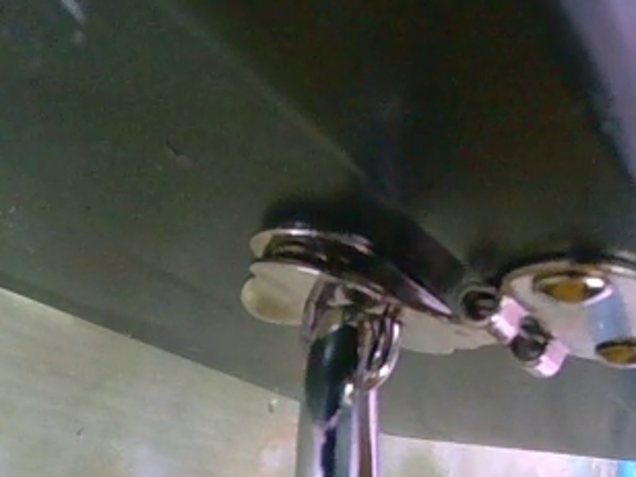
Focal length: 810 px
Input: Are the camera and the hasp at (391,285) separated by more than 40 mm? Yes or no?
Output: yes
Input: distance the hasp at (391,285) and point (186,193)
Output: 19 mm
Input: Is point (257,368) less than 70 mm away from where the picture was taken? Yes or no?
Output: no
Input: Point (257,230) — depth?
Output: 70 mm
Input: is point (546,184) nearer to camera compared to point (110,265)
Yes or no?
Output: yes
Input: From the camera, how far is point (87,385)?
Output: 116 mm
